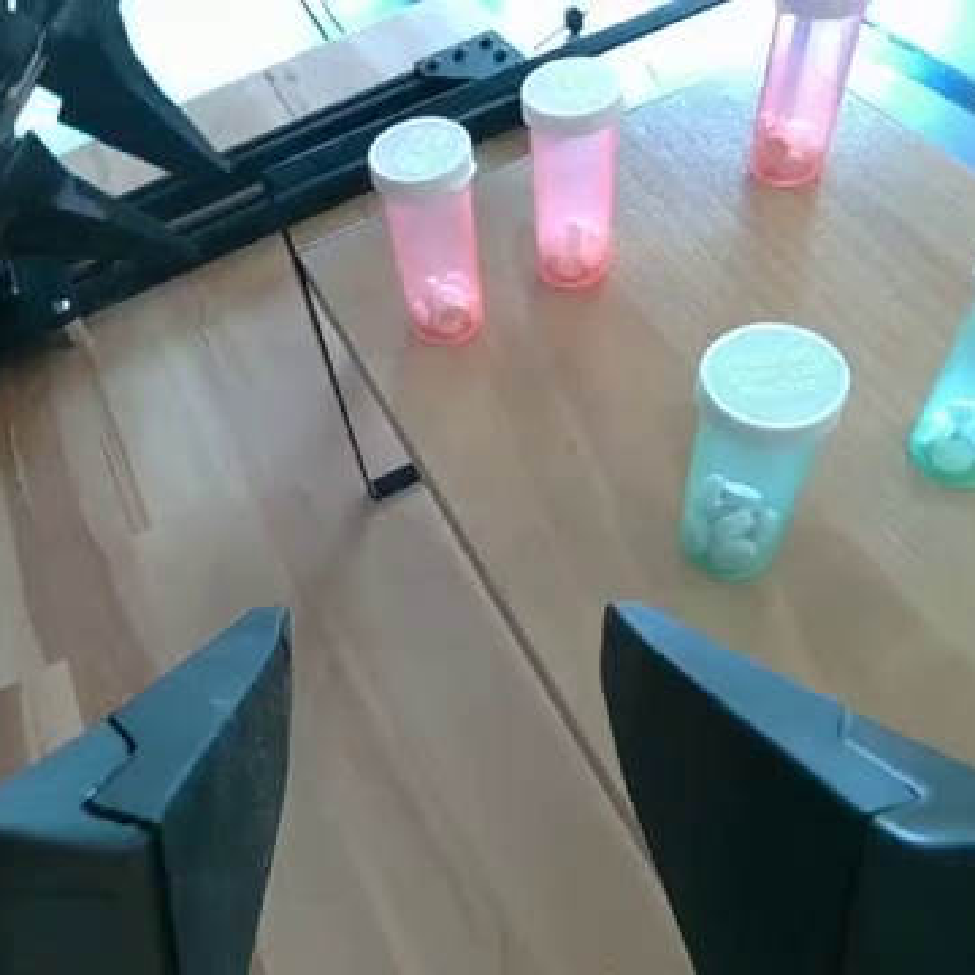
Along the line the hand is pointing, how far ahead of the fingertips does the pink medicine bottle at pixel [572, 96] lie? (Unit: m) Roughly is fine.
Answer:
It's 0.15 meters.
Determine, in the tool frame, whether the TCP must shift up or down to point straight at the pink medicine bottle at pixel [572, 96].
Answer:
Move up.
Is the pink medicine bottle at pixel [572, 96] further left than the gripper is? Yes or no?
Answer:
No.
